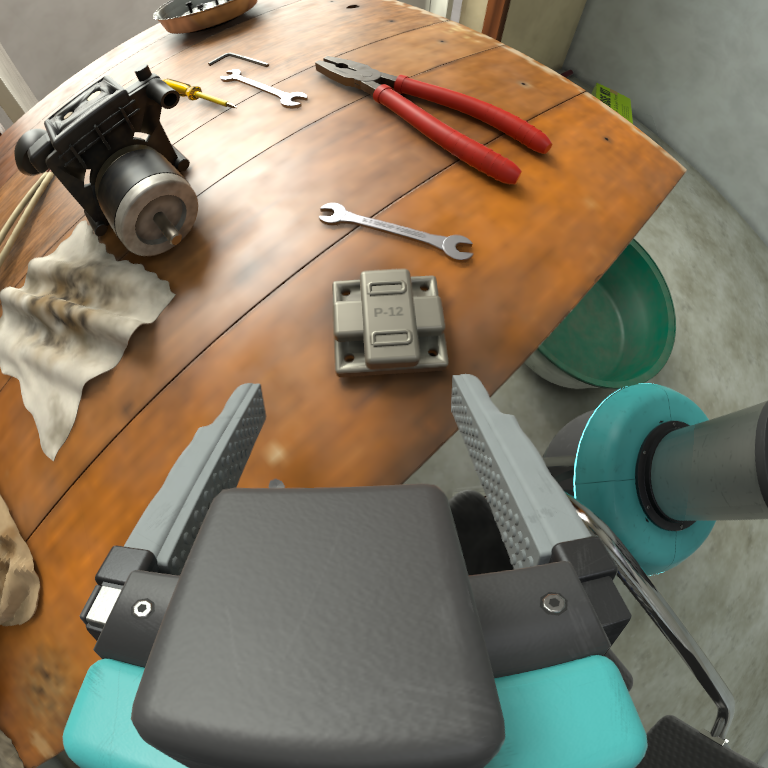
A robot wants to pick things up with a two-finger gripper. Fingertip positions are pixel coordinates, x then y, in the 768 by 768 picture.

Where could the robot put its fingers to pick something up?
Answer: [[313, 330], [461, 324]]

